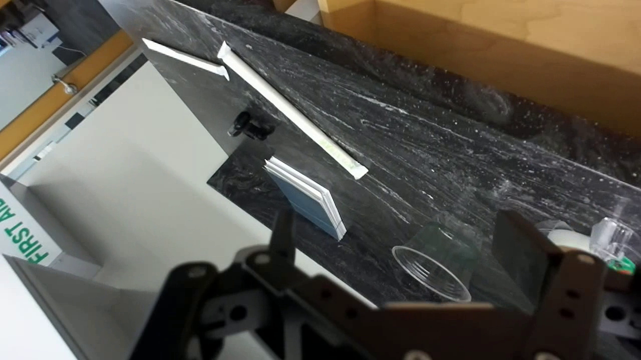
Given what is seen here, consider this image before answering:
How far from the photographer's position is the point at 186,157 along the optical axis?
1.199 m

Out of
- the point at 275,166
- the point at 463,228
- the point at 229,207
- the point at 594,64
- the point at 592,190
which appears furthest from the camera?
the point at 229,207

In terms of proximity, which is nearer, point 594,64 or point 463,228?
point 594,64

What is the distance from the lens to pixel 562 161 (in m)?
0.262

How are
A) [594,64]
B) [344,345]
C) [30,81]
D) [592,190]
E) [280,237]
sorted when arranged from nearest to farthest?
1. [344,345]
2. [280,237]
3. [592,190]
4. [594,64]
5. [30,81]

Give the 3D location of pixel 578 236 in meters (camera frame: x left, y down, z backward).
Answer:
(-0.218, 0.048, -0.315)

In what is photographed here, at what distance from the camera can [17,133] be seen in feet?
10.420

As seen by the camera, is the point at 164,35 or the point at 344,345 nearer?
the point at 344,345

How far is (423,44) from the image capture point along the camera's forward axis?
1.574 feet

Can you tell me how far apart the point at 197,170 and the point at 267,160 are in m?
0.469

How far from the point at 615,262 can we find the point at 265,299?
0.322 metres

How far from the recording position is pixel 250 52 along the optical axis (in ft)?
1.445

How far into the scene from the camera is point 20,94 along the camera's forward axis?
137.84 inches

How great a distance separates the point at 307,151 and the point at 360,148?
159 mm

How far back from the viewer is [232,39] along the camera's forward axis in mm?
439

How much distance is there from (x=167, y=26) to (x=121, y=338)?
753 millimetres

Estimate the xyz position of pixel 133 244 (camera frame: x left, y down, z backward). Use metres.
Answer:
(0.550, 0.187, -1.068)

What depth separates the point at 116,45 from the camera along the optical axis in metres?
3.638

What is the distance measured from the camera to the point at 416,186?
17.45 inches

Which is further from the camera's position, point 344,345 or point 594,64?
point 594,64

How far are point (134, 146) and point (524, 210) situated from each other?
4.157ft

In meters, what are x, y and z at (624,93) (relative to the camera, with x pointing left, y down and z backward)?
(-0.299, -0.086, -0.366)

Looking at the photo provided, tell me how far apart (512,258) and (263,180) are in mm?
936
